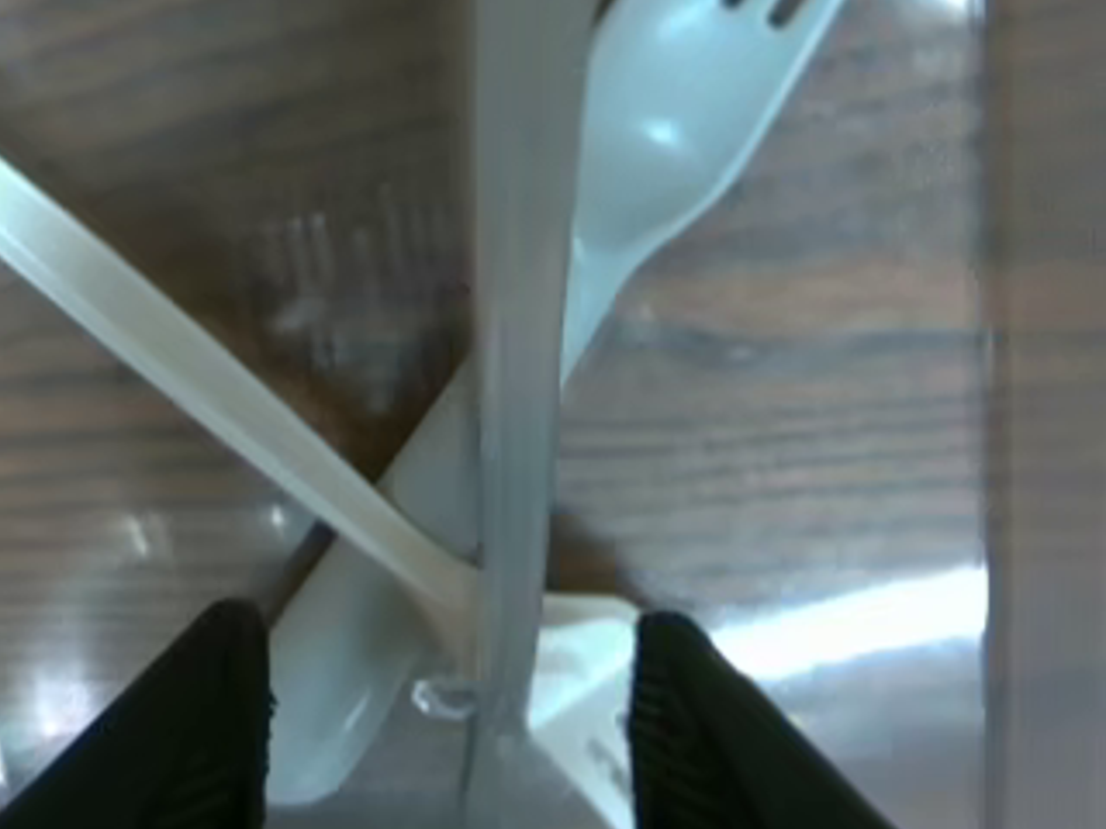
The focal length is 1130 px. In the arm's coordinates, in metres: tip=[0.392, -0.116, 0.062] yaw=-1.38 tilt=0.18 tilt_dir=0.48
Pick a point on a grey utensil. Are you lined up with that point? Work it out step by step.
Grey utensil: pixel (520, 150)
Where the gripper would land: (470, 375)
Offset right in the picture ≈ 0.006 m
Offset up in the picture ≈ 0.031 m
Picture right, in the arm's axes = (cos(yaw), sin(yaw)) = (cos(-1.38), sin(-1.38)) = (0.190, -0.982)
Picture up, in the arm's axes = (-sin(yaw), cos(yaw)) = (0.982, 0.190)
Move = offset right × picture right + offset up × picture up = 0.006 × (0.190, -0.982) + 0.031 × (0.982, 0.190) = (0.032, 0.000) m
New position = tip + move = (0.392, -0.116) + (0.032, 0.000) = (0.424, -0.116) m
Length of the move = √(0.032² + 0.000²) = 0.032 m
Lined up (within 0.02 m)? 0.032 ≥ 0.02, so no
